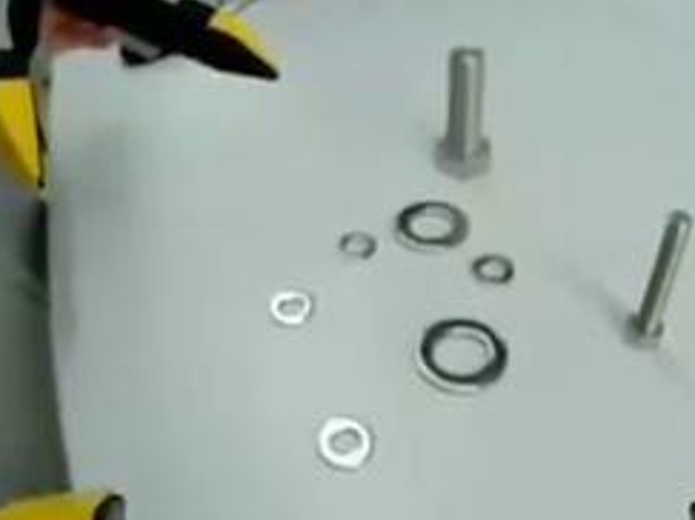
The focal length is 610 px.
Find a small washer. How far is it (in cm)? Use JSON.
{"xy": [430, 227], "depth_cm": 29.2}
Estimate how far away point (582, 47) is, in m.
0.476
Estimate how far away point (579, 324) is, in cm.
23.8
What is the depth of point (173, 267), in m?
0.277
